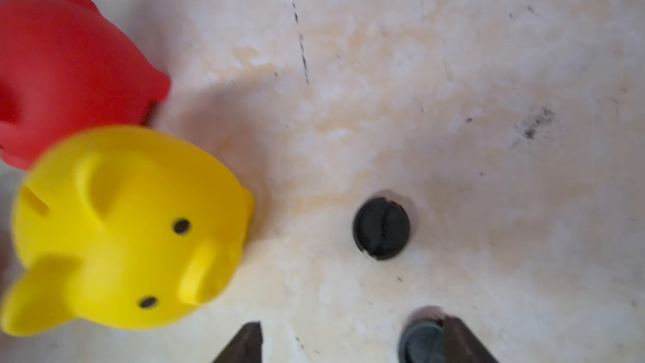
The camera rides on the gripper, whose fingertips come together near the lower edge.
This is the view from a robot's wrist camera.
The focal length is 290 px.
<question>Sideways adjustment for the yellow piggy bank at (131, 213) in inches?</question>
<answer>3.8 left</answer>
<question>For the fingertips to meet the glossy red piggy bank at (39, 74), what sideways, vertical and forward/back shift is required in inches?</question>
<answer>7.8 left, 2.4 up, 5.0 forward</answer>
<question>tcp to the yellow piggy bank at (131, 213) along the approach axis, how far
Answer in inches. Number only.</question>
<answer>1.8</answer>
